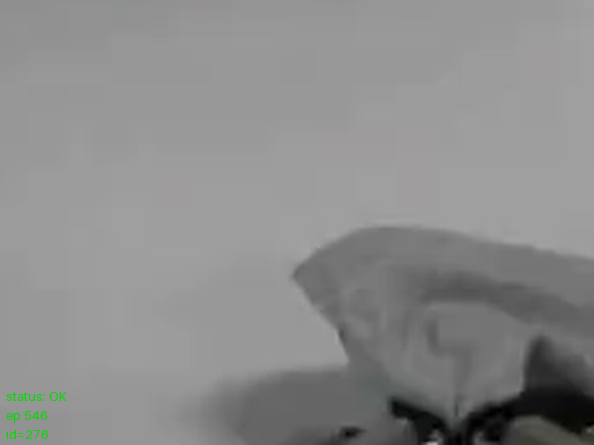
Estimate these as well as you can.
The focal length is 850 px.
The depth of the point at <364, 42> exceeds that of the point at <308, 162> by 0.105 m.
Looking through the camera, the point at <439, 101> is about 0.455 m away.
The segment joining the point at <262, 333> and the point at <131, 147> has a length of 0.150 m.
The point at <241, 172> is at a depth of 0.406 m.
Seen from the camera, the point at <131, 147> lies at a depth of 0.427 m.
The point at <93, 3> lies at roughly 0.570 m from the camera.
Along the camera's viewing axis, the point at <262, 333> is 0.318 m out.
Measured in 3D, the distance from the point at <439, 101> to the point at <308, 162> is 0.092 m.
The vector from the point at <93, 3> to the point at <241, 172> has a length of 0.230 m.
